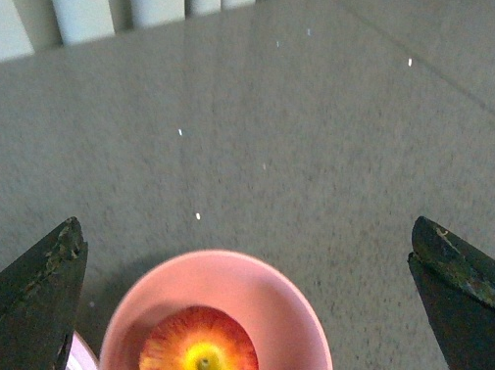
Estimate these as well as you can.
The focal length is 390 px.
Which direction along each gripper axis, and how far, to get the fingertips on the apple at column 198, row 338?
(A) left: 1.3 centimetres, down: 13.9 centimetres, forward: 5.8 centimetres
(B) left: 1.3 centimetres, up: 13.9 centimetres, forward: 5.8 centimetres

(A) left: 1.3 centimetres, down: 13.9 centimetres, forward: 5.8 centimetres

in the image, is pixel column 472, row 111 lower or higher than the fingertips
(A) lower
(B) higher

(B) higher

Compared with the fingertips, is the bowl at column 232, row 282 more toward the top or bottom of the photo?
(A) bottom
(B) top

(A) bottom

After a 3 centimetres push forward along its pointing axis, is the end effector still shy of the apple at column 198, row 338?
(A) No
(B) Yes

(B) Yes

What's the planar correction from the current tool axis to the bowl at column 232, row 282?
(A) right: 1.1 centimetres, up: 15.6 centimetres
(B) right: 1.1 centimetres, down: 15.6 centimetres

(B) right: 1.1 centimetres, down: 15.6 centimetres

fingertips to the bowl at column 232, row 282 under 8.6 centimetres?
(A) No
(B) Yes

(A) No

